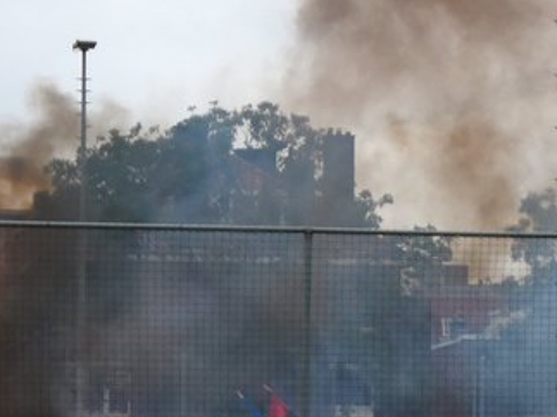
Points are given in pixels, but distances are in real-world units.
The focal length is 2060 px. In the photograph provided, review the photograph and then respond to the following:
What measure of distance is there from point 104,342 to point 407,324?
2.06 meters

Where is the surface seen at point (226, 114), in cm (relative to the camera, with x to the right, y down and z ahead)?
(-105, -191, 4172)

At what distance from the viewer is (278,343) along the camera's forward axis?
1412 centimetres

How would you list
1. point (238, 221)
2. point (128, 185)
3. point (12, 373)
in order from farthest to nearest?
point (128, 185), point (238, 221), point (12, 373)

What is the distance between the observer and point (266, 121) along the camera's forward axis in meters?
39.7

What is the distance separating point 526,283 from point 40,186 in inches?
1378

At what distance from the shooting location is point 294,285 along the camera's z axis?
1420 centimetres

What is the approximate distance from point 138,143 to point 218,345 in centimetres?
3071

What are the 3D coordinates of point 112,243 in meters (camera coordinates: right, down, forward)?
(-1.14, 0.24, 14.20)

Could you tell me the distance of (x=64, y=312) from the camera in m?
14.1

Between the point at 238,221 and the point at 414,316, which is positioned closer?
the point at 414,316

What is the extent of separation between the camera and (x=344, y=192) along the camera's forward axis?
116ft

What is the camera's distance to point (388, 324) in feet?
45.9

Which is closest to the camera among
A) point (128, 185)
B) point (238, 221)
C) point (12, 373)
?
point (12, 373)

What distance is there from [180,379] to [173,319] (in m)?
0.41

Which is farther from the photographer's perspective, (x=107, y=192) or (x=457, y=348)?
(x=107, y=192)

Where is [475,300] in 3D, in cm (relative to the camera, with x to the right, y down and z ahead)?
(135, 63, 1409)

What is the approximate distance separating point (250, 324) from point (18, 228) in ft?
5.73

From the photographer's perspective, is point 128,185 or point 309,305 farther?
point 128,185

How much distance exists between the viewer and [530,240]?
14.6m

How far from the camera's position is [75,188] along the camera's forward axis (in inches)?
1763

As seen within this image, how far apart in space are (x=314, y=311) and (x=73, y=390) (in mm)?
1727

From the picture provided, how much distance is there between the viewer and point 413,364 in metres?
13.9
